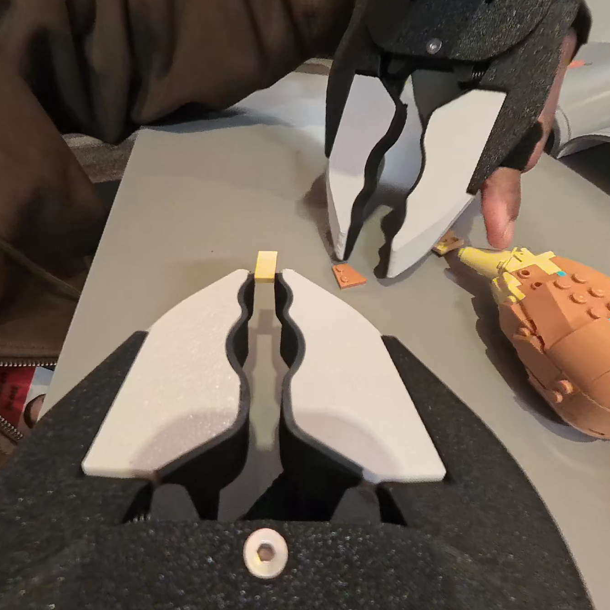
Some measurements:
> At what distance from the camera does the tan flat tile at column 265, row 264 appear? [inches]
about 5.7 inches
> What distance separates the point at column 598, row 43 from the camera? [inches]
about 13.1 inches
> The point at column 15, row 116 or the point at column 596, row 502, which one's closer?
the point at column 596, row 502
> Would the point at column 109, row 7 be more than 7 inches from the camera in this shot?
yes
